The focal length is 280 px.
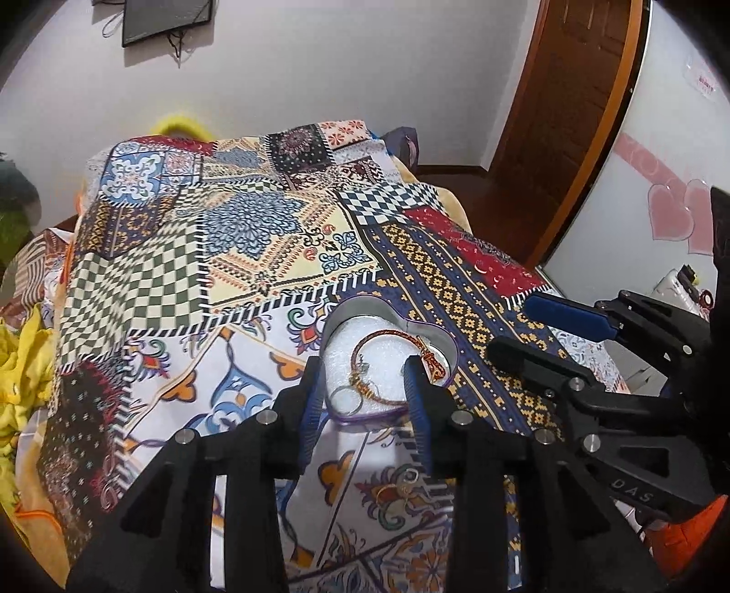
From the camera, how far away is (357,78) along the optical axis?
1.111 metres

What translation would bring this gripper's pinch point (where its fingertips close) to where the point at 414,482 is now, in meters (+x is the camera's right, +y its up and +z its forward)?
(0.033, -0.092, 0.026)

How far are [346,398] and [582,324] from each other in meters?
0.150

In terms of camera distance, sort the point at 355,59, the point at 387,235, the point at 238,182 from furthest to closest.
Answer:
the point at 355,59 > the point at 238,182 > the point at 387,235

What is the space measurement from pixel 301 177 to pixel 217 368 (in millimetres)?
493

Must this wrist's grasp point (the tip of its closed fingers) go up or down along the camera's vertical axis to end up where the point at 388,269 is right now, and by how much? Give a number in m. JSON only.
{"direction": "up", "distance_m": 0.059}

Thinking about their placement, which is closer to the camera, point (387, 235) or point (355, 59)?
point (387, 235)

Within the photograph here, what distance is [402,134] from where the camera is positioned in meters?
1.267

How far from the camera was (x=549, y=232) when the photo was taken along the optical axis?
3.334 ft

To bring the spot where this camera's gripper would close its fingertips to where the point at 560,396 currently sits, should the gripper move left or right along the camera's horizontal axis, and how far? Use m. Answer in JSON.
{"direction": "right", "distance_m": 0.078}

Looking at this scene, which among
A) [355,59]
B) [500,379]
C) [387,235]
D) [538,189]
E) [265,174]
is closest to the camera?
[500,379]

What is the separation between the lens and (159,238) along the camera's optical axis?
283 mm

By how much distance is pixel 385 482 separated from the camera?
0.156 m

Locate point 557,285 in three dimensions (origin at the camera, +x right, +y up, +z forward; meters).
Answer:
(0.875, 0.040, 1.070)

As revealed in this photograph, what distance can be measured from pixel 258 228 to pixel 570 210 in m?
1.156

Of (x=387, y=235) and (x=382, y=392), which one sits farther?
(x=387, y=235)

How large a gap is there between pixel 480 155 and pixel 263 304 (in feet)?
7.309

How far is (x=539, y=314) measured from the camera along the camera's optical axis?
0.141 m

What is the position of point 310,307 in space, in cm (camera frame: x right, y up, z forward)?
(-4.9, -1.2, 24.6)

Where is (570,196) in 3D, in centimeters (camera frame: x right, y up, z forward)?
(82.4, 39.2, 86.1)

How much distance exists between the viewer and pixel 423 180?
5.793 feet

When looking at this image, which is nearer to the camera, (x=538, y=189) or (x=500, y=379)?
(x=500, y=379)

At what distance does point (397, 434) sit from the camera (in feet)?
0.587

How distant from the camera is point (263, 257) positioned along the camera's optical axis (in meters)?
0.263

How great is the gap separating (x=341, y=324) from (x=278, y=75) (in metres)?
1.308

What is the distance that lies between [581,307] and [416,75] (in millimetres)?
1640

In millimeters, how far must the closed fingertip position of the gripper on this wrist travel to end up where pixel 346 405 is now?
53
